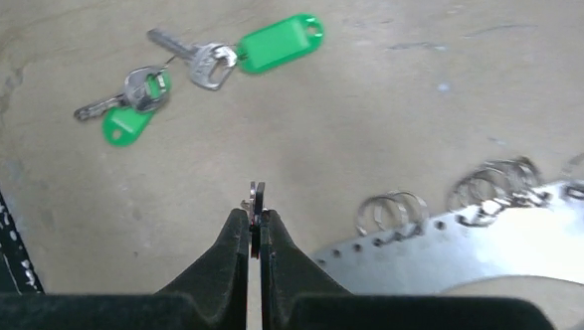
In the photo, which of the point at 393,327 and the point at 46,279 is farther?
the point at 46,279

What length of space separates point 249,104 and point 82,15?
11.4 cm

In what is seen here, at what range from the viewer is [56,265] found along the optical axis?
0.712ft

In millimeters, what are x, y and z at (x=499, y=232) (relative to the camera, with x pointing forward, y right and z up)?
(209, 97, -32)

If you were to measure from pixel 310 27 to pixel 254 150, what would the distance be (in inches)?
2.85

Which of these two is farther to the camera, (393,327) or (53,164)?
(53,164)

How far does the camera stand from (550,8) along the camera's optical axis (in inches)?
8.95

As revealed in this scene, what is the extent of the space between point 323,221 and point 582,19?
16.3cm

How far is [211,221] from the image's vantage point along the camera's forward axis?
0.22 meters

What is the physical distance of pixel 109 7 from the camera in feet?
0.79

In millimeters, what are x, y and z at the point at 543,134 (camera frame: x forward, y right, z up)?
(216, 120, 14)

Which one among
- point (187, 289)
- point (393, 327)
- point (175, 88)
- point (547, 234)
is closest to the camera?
point (393, 327)

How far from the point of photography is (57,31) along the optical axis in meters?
0.24

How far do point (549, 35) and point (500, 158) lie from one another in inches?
2.68

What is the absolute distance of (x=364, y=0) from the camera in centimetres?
23.3

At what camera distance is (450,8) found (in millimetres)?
230

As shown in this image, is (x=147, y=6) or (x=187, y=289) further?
(x=147, y=6)

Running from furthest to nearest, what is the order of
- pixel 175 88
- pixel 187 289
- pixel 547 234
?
1. pixel 175 88
2. pixel 547 234
3. pixel 187 289

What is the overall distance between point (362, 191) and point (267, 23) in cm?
10.3

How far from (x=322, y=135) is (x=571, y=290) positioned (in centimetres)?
13.4

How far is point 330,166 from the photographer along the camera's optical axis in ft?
0.72

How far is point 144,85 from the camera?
228 millimetres

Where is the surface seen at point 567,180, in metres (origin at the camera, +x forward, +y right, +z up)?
(0.212, 0.129, -0.007)
